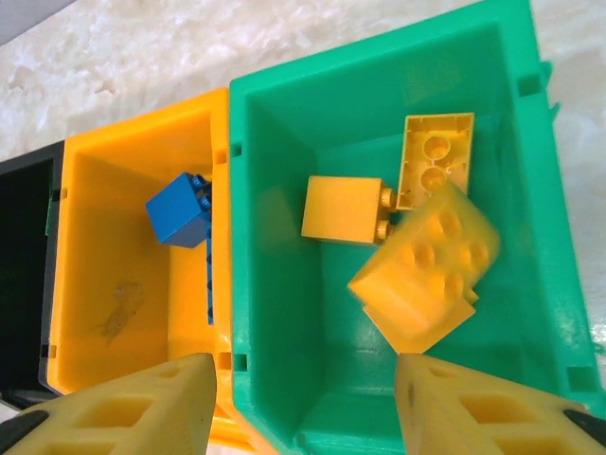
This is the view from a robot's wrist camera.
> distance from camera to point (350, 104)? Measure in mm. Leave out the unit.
174
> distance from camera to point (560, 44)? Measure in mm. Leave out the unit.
184
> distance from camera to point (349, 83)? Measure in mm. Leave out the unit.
158
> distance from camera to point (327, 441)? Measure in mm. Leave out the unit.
162
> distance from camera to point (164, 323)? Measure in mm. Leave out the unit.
262
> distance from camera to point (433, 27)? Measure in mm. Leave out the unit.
132
